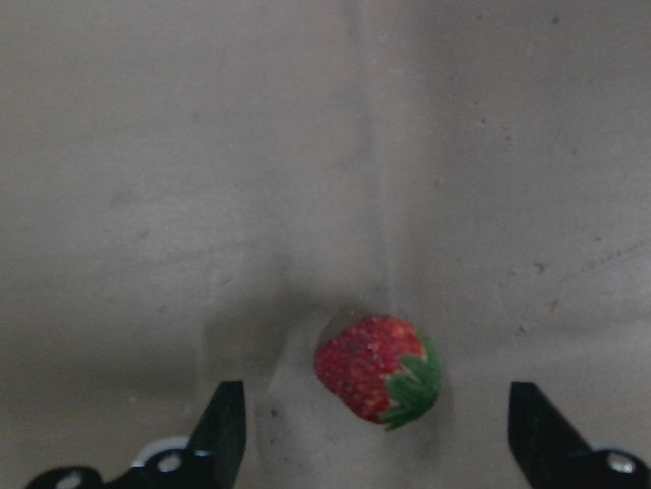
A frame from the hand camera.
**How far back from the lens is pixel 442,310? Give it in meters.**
0.151 meters

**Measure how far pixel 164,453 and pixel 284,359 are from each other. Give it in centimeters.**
5.0 centimeters

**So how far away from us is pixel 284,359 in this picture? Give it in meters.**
0.148 meters

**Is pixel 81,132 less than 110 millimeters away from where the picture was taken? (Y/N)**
N

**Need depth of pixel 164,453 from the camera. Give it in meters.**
0.106 meters

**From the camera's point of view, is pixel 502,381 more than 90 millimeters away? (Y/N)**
Y

